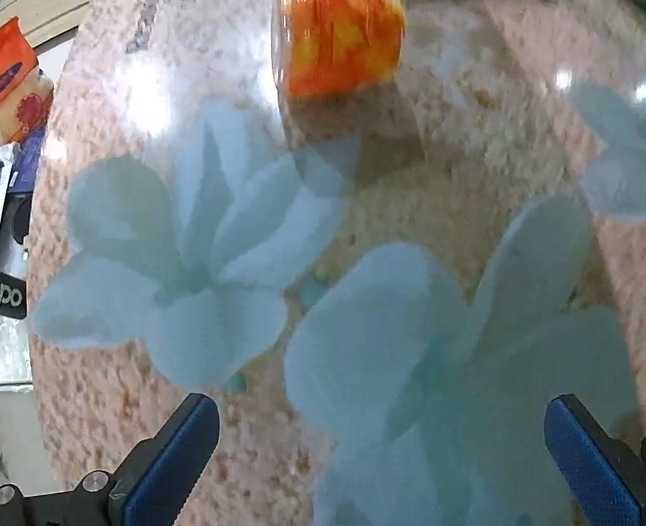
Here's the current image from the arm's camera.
Depth estimate for pixel (77,107), please. In centimetres, please. -> Its depth is about 21.9cm.
Please tell me the depth of pixel (621,219) as seen from the camera. In centimetres, please. -> I'd estimate 17.6cm.
distance from camera to pixel (559,252)? In centimetres, please. -> Close to 17.3cm.
If I'm looking through this camera, how far away is pixel (285,69)? In centimetres, please. -> 16.5cm from the camera.
What depth would a depth sensor at the camera report for pixel (491,231)? In centimetres, please. -> Roughly 17.8cm from the viewpoint.
